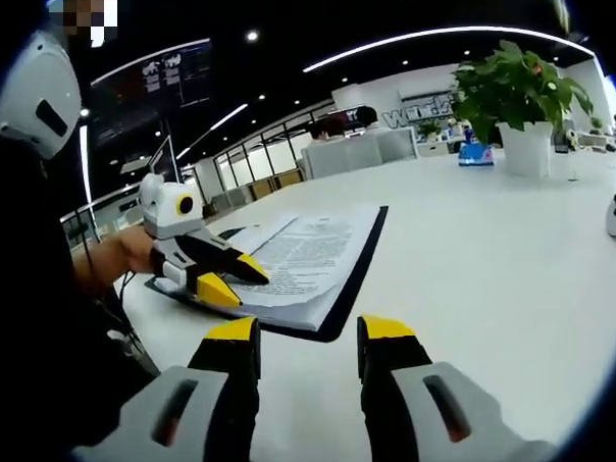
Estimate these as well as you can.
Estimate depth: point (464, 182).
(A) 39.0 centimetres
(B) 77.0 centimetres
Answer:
(A) 39.0 centimetres
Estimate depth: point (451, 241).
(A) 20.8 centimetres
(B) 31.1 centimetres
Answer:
(A) 20.8 centimetres
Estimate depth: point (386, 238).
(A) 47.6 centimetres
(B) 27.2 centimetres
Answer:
(B) 27.2 centimetres
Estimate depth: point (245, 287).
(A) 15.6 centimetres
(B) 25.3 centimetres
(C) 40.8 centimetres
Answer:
(B) 25.3 centimetres
